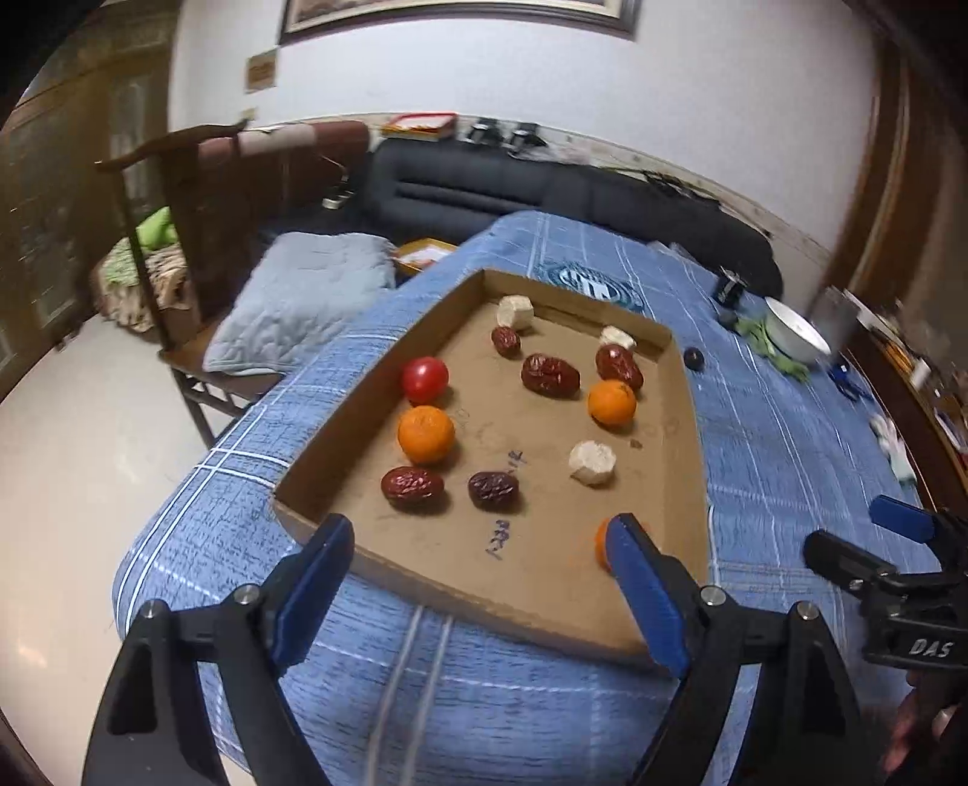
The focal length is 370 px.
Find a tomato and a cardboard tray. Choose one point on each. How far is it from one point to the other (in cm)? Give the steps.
Tomato: pixel (425, 378), depth: about 23.2 cm
Cardboard tray: pixel (539, 585), depth: about 16.8 cm
Gap in the image plane: about 12.5 cm
Depth gap = 23.2 - 16.8 = 6.4 cm
Total distance = sqrt(gap in the image plane^2 + depth gap^2) = sqrt(12.5^2 + 6.4^2) = 14.0 cm
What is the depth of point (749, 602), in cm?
16.8
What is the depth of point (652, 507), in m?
0.21
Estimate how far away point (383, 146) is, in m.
1.27
